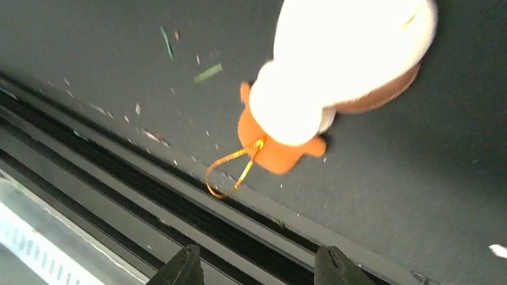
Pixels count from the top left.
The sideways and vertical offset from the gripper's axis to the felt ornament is 1.9 inches to the right and 1.9 inches up.
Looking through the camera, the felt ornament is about 6.7 inches away.
